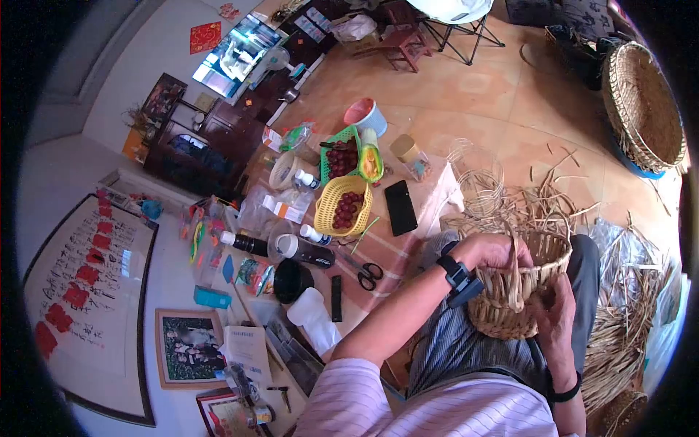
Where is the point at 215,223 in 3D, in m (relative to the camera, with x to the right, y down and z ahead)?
(-1.000, 0.000, 1.382)

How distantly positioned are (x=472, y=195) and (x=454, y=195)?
354mm

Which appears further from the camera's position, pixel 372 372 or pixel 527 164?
pixel 527 164

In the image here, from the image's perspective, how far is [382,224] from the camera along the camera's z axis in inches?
25.67

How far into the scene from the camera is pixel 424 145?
1175 millimetres

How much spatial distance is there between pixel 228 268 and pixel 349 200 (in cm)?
74.7

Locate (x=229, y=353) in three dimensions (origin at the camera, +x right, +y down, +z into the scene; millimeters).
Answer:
(-490, 510, 663)

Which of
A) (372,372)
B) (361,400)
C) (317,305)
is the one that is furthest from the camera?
(317,305)

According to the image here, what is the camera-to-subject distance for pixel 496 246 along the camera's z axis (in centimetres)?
30.6

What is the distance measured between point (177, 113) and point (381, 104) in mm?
2621

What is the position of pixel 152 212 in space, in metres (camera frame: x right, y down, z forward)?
(-1.968, -0.111, 1.504)

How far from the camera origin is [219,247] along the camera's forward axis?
1151 millimetres

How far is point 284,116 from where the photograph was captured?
265.2cm

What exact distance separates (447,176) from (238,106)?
121.75 inches

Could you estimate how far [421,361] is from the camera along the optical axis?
416 mm

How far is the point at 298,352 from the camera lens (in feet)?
2.430

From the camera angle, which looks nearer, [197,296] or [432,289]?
[432,289]

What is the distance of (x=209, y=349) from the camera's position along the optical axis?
75.0 cm

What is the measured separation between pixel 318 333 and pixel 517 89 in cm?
153.1

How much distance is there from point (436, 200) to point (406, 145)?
18.2 centimetres

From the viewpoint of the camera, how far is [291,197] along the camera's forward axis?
95.5 centimetres

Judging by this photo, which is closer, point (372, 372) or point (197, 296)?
point (372, 372)

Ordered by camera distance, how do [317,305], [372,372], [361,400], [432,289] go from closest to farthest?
[361,400]
[372,372]
[432,289]
[317,305]
